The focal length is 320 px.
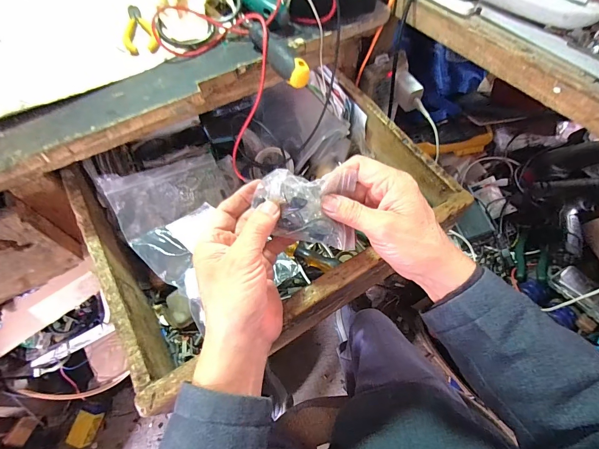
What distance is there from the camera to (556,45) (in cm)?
33.7

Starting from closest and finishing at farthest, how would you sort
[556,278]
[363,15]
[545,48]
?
1. [545,48]
2. [363,15]
3. [556,278]

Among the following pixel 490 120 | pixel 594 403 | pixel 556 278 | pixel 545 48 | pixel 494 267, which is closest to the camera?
pixel 594 403

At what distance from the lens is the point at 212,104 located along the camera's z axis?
0.418 metres

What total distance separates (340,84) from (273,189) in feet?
0.854

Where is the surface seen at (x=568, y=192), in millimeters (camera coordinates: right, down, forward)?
(492, -58, 590)

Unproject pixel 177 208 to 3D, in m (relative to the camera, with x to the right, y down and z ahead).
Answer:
(-0.151, -0.020, 0.398)

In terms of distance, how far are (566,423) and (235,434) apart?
0.845ft

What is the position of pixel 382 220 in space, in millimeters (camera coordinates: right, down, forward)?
(71, -4, 276)

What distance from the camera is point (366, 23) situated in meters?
0.402

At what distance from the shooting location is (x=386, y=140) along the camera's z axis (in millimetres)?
437

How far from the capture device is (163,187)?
0.394m

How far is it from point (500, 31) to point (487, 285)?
0.970ft

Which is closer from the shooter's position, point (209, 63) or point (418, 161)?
point (209, 63)

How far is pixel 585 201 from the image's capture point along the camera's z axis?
584 mm

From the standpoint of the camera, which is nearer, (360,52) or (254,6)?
(254,6)

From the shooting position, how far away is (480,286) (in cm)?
27.1

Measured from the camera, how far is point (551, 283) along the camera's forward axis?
558 mm

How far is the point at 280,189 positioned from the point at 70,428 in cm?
99.9

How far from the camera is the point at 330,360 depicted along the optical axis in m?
0.973

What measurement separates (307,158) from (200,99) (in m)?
0.170

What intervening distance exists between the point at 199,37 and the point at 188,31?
0.056 feet

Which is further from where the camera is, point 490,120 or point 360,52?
point 490,120
